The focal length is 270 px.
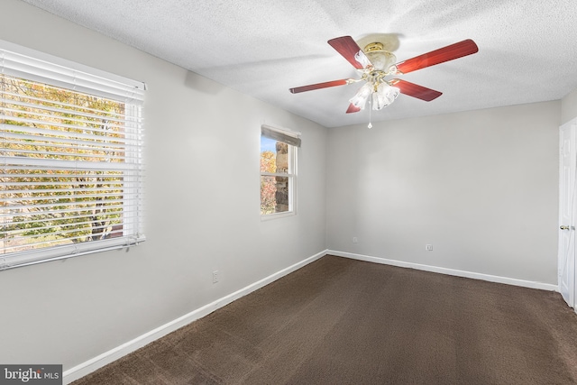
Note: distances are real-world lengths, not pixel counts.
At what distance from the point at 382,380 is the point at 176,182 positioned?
2.29 meters

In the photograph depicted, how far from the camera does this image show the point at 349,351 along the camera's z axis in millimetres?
2215

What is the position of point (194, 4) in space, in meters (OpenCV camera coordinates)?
(-0.58, -1.15, 1.65)

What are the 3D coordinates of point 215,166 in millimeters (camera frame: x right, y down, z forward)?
(-779, -281, 2900)

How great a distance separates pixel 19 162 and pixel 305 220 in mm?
3495

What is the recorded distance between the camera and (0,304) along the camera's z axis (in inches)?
61.8

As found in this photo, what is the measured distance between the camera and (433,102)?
3480mm

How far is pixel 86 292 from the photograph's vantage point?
1921 millimetres

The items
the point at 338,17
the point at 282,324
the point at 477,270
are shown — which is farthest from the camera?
the point at 477,270

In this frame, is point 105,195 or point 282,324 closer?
point 105,195

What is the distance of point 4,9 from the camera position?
157cm

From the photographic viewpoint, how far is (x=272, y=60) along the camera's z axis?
7.77 ft

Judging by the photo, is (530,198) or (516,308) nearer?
(516,308)

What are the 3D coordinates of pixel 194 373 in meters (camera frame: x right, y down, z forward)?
(-0.68, 1.30, 1.94)

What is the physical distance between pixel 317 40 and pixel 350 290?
285 centimetres

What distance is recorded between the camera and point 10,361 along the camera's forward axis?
5.32ft

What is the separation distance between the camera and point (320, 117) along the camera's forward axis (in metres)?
4.36

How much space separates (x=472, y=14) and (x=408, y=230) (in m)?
3.26

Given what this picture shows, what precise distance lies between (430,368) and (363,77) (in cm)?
226

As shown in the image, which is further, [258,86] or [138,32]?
[258,86]

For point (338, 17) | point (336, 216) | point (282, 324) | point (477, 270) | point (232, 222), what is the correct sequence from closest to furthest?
point (338, 17) → point (282, 324) → point (232, 222) → point (477, 270) → point (336, 216)

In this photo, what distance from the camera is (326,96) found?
10.7ft

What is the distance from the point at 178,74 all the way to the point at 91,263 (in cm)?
175
